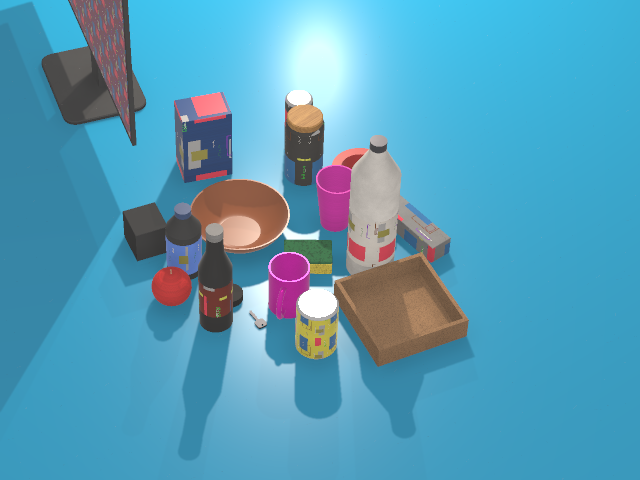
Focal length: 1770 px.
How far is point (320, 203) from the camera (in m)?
3.28
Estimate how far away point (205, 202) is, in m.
3.32
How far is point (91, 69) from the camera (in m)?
3.61
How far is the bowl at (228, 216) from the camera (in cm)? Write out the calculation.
Real size ≈ 17.6 cm
Opposite edges: (195, 216), (289, 216)
Apparent size = 289 − 195 = 94 px
Depth = focal length × real size / apparent size = 1770 × 17.6 / 94 = 331.4 cm
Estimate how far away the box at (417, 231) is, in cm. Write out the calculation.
Real size ≈ 5.8 cm
Opposite edges: (408, 242), (428, 219)
Apparent size = √((428 − 408)² + (242 − 219)²) = 30 px
Depth = focal length × real size / apparent size = 1770 × 5.8 / 30 = 342.2 cm
